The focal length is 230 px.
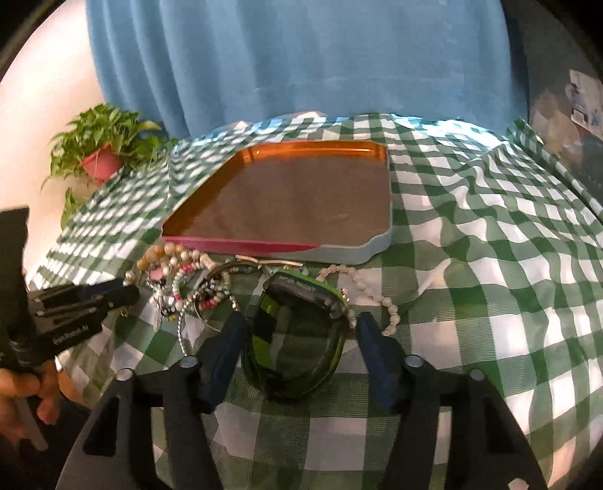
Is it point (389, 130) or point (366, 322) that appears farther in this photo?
point (389, 130)

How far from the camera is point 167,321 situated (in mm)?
162

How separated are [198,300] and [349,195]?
0.19 meters

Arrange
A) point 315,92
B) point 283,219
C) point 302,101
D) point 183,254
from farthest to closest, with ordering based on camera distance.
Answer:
point 302,101 → point 315,92 → point 283,219 → point 183,254

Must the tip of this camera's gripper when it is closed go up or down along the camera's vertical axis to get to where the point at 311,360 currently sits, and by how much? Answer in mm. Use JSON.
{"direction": "down", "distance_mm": 24}

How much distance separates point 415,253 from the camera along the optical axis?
6.42 inches

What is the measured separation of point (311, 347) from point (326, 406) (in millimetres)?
39

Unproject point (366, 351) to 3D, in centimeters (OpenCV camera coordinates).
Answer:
(2.6, 3.7, 8.3)

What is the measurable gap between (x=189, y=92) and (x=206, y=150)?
0.685 ft

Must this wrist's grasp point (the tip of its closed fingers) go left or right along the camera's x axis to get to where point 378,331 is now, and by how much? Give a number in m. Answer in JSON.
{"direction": "right", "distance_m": 0.030}

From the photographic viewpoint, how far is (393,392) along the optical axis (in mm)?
57

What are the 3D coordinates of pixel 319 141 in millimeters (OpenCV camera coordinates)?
(31, -187, 346)

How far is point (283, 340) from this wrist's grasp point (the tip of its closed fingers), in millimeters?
22

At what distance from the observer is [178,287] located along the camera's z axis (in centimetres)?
17.8

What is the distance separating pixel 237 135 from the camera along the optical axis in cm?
54.4

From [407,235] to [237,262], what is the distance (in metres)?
0.14

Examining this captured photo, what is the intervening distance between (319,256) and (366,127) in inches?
14.57

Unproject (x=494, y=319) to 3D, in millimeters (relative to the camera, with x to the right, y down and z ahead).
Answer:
(128, 42, 109)

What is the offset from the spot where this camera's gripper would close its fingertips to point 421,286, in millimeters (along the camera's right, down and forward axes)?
(82, -16, 14)

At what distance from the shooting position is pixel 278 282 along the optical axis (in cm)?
11.6

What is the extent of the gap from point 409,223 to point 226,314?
172mm

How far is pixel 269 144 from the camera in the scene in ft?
1.24

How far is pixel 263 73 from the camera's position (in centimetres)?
43.1

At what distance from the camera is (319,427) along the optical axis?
0.10 m

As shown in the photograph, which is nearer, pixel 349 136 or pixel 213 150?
pixel 349 136

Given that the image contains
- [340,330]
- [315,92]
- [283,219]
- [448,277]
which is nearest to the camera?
[340,330]
